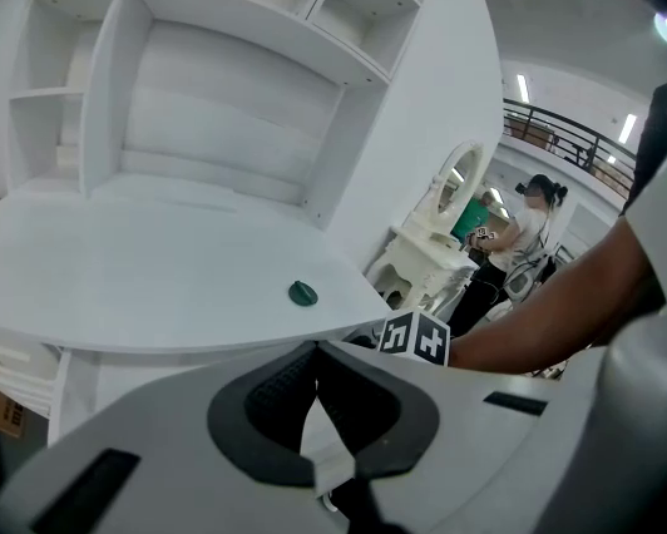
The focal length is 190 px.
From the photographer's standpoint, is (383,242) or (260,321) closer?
(260,321)

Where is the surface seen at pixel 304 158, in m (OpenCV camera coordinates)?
(-0.109, -0.424, 0.663)

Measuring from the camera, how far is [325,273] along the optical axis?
17.25 inches

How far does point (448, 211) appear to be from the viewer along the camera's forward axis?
5.043 ft

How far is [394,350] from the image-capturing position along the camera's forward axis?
209 mm

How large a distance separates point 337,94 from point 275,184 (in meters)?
0.43

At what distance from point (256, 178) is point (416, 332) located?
26.70 inches

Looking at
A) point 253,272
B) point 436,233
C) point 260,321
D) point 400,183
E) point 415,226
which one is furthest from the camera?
point 436,233

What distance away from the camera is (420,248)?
1.11 m

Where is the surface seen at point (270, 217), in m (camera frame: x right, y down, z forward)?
(-0.195, -0.153, 0.551)

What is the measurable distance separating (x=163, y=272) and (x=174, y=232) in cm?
12.2

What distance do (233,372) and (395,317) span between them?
223 millimetres

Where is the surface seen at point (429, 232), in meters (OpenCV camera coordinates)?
(0.691, -0.236, 1.287)

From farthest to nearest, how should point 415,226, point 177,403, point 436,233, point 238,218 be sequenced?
1. point 436,233
2. point 415,226
3. point 238,218
4. point 177,403

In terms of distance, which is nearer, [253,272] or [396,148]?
[253,272]

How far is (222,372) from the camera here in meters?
0.06

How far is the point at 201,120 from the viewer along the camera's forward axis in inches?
15.90

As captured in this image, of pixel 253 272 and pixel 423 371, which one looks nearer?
pixel 423 371

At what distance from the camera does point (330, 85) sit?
51.5 centimetres

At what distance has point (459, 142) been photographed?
1.06 m

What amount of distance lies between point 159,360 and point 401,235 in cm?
127.9

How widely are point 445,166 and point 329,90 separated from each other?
39.22 inches

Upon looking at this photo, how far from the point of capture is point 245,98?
1.399 feet
